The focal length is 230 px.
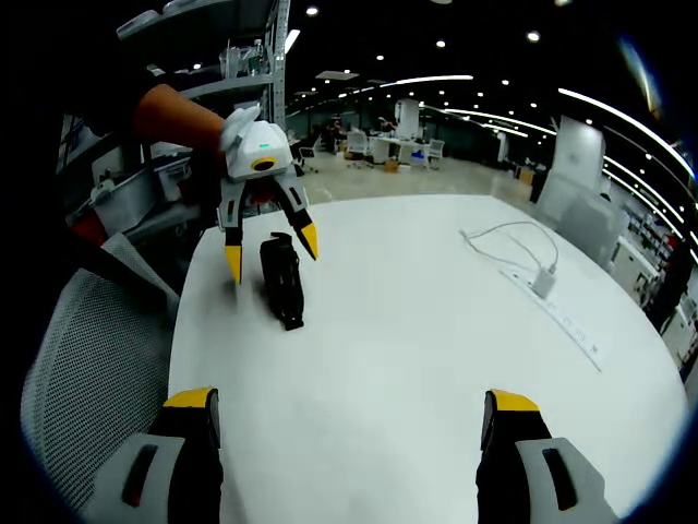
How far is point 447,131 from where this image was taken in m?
4.51

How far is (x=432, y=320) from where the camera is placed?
0.28 meters

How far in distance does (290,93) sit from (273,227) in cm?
575.8

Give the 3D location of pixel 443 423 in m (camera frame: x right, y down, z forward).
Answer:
(0.086, 0.138, 0.175)

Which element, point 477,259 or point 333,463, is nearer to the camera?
point 333,463

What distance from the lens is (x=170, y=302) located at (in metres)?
0.29

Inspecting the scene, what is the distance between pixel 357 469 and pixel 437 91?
251.12 inches

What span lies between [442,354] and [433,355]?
0.01 metres

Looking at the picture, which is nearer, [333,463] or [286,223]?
[333,463]

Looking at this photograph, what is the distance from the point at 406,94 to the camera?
4.16 metres

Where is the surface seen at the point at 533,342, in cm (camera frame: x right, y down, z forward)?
(25.2, 9.0, 23.8)

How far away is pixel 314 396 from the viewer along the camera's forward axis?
7.89 inches

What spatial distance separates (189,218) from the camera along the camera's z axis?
0.90m

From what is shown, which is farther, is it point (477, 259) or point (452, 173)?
point (452, 173)

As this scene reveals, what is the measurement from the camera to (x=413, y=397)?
199 mm

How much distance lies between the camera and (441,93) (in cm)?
396.9

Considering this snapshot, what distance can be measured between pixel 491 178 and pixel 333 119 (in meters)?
3.86
